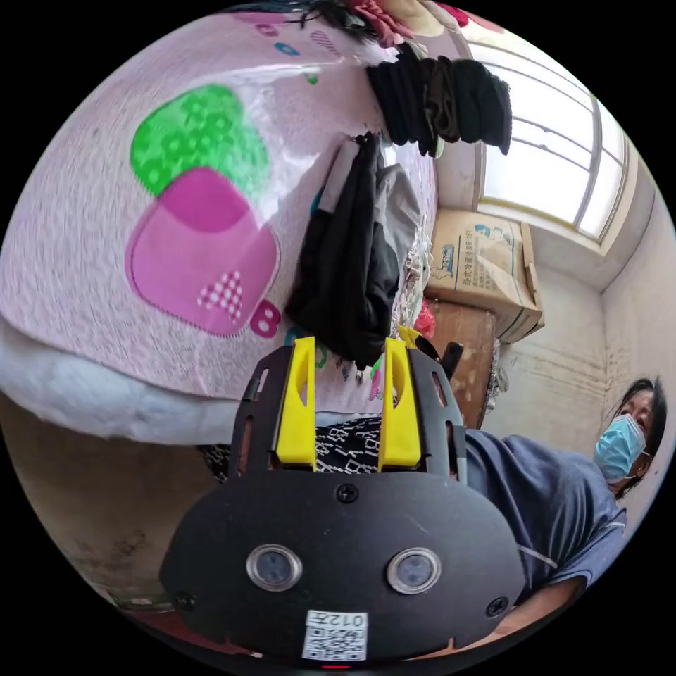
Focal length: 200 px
The spot at 272,409 closer than 9.9 centimetres to the lens? Yes.
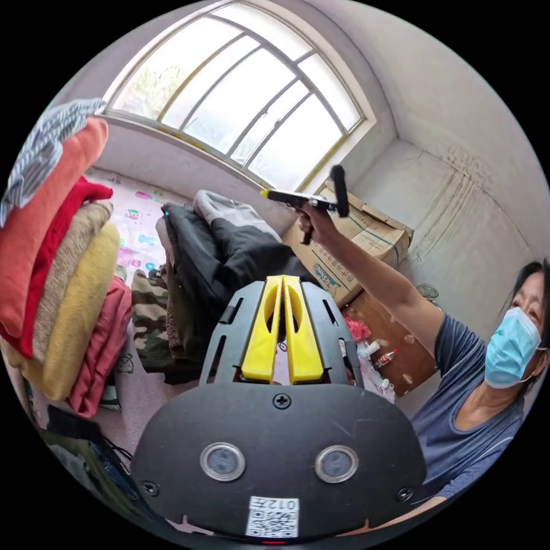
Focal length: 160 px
The spot at 402,334 closer than 200 centimetres to the lens? Yes.
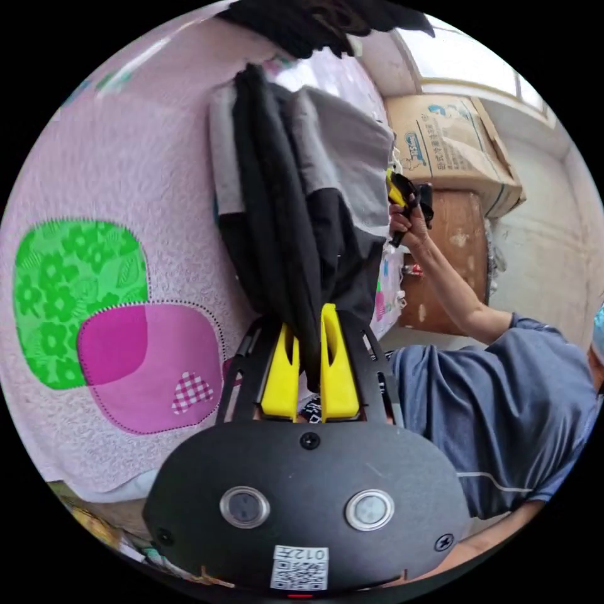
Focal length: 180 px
The spot at 182,386 closer than 20 centimetres to the lens? Yes.
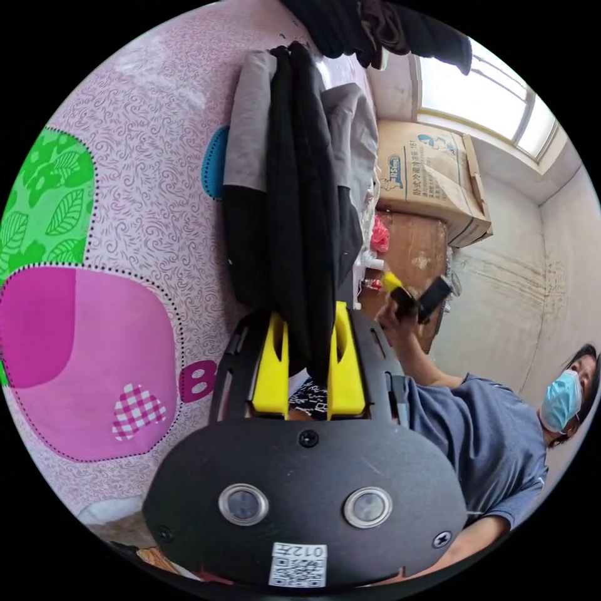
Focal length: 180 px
The spot at 272,370 closer than 3 centimetres to the lens? No.
